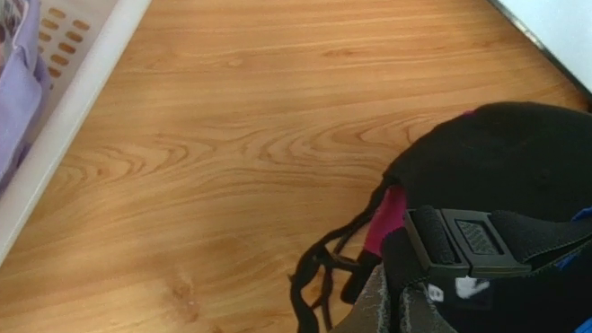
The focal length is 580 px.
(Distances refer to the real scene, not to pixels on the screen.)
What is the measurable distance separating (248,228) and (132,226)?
0.244 ft

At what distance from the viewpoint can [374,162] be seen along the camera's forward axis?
17.66 inches

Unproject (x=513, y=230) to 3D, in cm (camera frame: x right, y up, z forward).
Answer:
(5.6, -1.6, 14.3)

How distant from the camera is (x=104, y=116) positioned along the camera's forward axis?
41.7cm

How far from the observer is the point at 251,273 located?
0.409 m

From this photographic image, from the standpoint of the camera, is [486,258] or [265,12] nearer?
[486,258]

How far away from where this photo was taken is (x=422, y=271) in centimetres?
13.1

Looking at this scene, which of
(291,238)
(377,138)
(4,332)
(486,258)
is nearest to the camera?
(486,258)

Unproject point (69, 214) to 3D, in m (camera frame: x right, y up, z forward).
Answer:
(-0.141, -0.032, 0.397)

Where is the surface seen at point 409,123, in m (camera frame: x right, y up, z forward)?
(0.091, 0.034, 0.462)

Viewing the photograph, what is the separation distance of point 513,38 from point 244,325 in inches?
13.20

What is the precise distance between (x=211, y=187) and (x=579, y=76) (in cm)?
30.9

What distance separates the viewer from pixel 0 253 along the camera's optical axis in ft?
0.937

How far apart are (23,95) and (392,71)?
28.0cm

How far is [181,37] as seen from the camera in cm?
44.2

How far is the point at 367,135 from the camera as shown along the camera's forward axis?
453mm

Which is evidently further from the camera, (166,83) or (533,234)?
(166,83)

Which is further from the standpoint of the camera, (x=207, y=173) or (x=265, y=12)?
(x=265, y=12)

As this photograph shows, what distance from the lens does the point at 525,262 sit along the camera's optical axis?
13.6 centimetres

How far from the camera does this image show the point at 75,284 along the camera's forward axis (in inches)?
15.26

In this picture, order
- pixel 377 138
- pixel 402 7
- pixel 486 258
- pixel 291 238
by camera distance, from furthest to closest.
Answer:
pixel 402 7
pixel 377 138
pixel 291 238
pixel 486 258

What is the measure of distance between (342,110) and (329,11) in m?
0.082

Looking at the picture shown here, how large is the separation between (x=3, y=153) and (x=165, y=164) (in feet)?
0.498
